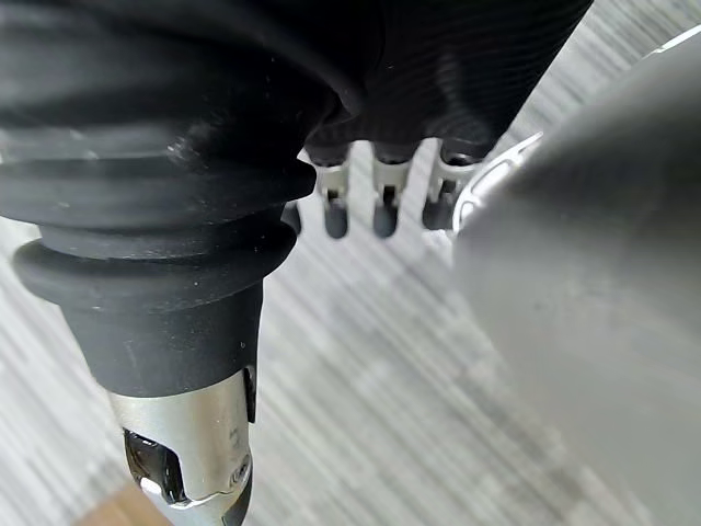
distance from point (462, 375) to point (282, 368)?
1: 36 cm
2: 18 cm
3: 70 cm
1: 36 cm
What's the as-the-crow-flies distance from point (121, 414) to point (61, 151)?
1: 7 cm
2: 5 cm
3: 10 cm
2: 5 cm
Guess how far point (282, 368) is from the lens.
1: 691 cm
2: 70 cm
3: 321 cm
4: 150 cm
2: 70 cm
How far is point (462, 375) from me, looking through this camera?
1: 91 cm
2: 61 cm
2: 61 cm
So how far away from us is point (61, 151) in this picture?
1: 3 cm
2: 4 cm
2: 4 cm
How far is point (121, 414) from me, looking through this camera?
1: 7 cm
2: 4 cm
1: 7 cm
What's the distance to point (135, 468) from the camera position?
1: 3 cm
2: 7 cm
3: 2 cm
2: 7 cm
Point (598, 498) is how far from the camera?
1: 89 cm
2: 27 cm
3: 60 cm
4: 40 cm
3: 60 cm
